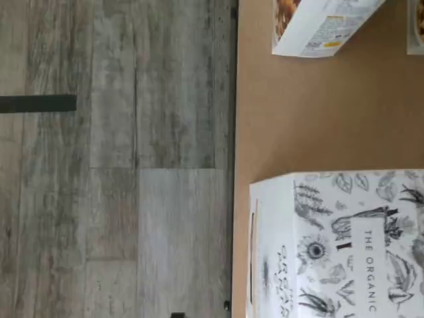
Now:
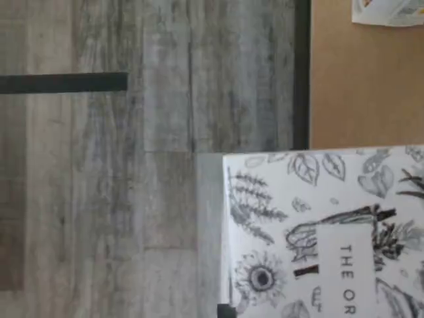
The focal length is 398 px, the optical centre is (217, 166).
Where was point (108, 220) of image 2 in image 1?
[53, 232]
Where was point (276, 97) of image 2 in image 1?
[214, 118]
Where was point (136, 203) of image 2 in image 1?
[81, 215]
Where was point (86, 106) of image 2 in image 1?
[36, 125]
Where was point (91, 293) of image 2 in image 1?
[34, 303]
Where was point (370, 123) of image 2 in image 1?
[287, 141]
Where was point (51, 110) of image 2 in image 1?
[3, 128]
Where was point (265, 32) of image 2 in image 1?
[204, 61]
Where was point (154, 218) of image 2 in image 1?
[97, 230]
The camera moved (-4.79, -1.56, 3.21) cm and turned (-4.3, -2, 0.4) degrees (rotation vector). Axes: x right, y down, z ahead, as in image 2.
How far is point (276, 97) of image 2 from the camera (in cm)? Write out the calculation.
In image 1: (214, 118)
Lens distortion: small
Without the rotation = (214, 118) rotated by (4.3, 2, -0.4) degrees = (228, 87)
Shift in x = 228 − 276 = -48 px
Pixels from centre = 228 − 217 = 11 px
Depth = (focal length × move right − pixels from centre × move ahead) / shift = (398 × (-4.79) − 11 × 3.21) / (-48) = (-1906.42 − 35.31) / (-48) = -1941.73 / (-48) = 40.5 cm
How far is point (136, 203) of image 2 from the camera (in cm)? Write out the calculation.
In image 1: (81, 215)
Lens distortion: small
Without the rotation = (81, 215) rotated by (4.3, 2, -0.4) degrees = (97, 185)
Shift in x = 97 − 136 = -39 px
Pixels from centre = 97 − 217 = -120 px
Depth = (focal length × move right − pixels from centre × move ahead) / shift = (398 × (-4.79) − (-120) × 3.21) / (-39) = (-1906.42 − (-385.2)) / (-39) = -1521.22 / (-39) = 39.0 cm
